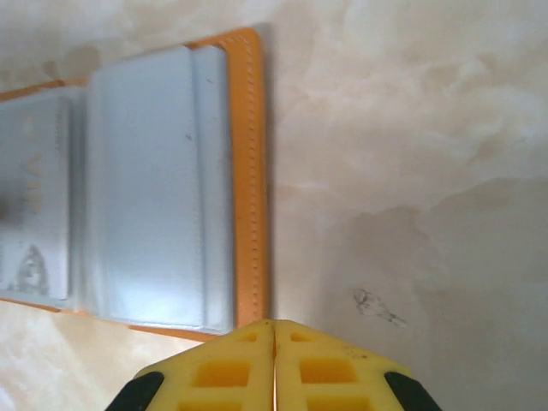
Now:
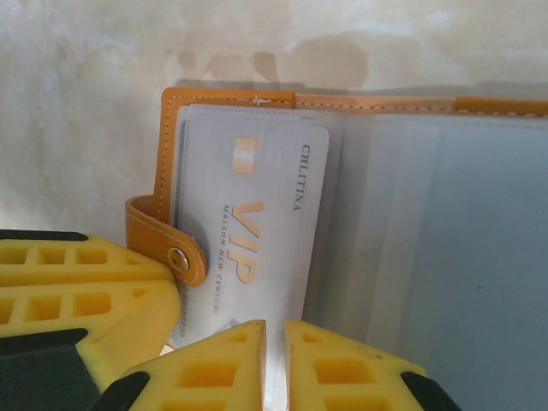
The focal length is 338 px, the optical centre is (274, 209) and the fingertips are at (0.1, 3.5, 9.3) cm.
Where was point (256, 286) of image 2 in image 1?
[42, 213]
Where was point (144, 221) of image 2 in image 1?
out of view
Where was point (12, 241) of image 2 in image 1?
out of view
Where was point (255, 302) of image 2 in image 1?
[44, 227]
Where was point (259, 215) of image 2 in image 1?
[38, 162]
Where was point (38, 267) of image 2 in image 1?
out of view
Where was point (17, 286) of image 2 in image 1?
out of view
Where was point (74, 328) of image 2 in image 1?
out of view
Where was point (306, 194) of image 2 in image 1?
[60, 138]
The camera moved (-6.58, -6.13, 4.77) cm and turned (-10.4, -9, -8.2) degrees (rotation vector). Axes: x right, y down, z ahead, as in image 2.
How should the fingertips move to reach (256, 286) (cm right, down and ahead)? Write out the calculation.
In image 1: (42, 213)
Lens distortion: small
With the camera's turn undone = (42, 213) rotated by (10.4, 9, 8.2) degrees = (115, 126)
Disparity in y = 126 − 286 = -160 px
Pixels from centre = 126 − 209 = -83 px
Depth = (focal length × move down − pixels from centre × move ahead) ÷ disparity = (338 × (-6.13) − (-83) × 4.77) ÷ (-160) = (-2071.94 − (-395.91)) ÷ (-160) = -1676.03 ÷ (-160) = 10.5 cm
Right of the camera = (x − centre x) × depth ÷ focal length = (256 − 274) × 10.5 ÷ 338 = -0.6 cm
Down from the camera = (y − centre y) × depth ÷ focal length = (286 − 209) × 10.5 ÷ 338 = 2.4 cm
Offset = (right, down, depth) − fingertips = (-0.6, 2.4, 10.5) − (0.1, 3.5, 9.3) = (-0.7, -1.1, 1.2) cm
Between the fingers? maybe
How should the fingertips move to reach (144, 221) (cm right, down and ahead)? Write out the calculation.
In image 1: out of view, so can't triangulate
Estimated depth ≈ 12.3 cm
Right of the camera = (x − centre x) × depth ÷ focal length = (144 − 274) × 12.3 ÷ 338 = -4.7 cm
Down from the camera = (y − centre y) × depth ÷ focal length = (221 − 209) × 12.3 ÷ 338 = 0.4 cm
Offset = (right, down, depth) − fingertips = (-4.7, 0.4, 12.3) − (0.1, 3.5, 9.3) = (-4.8, -3.1, 3.0) cm
Between the fingers? no
